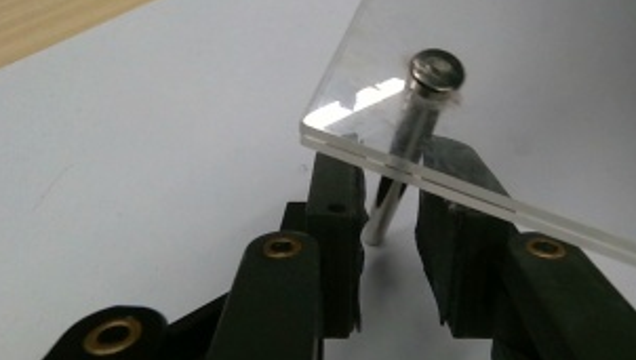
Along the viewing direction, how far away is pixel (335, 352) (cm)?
11.4 centimetres.
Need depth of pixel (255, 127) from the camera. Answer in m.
0.157 metres.
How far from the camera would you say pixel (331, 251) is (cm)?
7.9 centimetres.
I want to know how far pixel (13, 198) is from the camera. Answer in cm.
15.3 centimetres.
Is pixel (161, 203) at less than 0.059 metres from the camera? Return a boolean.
False
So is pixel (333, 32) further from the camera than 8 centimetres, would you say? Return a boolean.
True
